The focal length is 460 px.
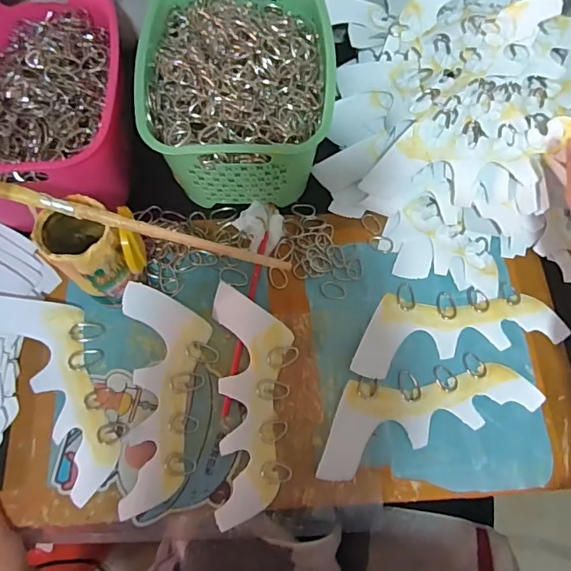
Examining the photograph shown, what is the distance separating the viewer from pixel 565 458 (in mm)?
448

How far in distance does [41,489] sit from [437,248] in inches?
18.77

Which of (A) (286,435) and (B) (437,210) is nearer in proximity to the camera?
(A) (286,435)

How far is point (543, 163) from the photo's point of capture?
0.48m

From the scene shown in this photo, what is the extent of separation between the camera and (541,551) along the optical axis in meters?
1.14

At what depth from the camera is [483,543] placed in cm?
47.9

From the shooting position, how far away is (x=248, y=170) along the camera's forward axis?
48.0 centimetres

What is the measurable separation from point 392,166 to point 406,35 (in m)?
0.18

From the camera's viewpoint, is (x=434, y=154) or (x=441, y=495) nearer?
(x=441, y=495)

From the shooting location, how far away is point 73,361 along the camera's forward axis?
48.0cm

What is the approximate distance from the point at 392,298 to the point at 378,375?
0.289 feet

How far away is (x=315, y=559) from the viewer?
47.0cm

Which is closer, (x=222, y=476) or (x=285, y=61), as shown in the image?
(x=222, y=476)

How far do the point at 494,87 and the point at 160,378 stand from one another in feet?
1.57

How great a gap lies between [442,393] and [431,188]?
0.23 metres

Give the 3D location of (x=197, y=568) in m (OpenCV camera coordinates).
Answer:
(-0.089, 0.286, 0.460)

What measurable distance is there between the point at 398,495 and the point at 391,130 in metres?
0.39

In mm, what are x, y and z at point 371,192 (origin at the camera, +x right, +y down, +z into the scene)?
(98, -105, 524)

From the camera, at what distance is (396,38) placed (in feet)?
1.87

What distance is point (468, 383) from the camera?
1.545 ft

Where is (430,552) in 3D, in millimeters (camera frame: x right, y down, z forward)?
(157, 289, 487)
